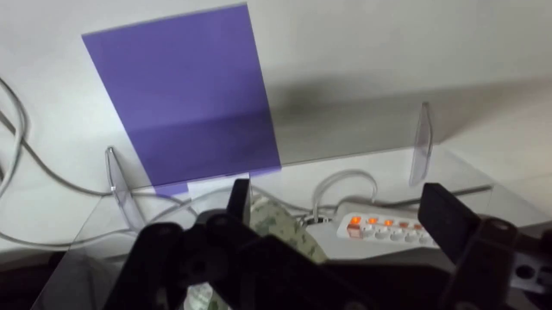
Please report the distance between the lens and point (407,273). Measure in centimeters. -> Estimated at 9.3 centimeters.
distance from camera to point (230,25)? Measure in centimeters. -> Maybe 50.3 centimeters.
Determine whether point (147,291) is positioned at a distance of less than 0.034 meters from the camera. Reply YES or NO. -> NO
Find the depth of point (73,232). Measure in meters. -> It's 0.649 meters away.
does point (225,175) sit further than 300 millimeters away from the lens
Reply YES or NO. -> YES
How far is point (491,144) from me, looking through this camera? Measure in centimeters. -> 71.6 centimeters or so.
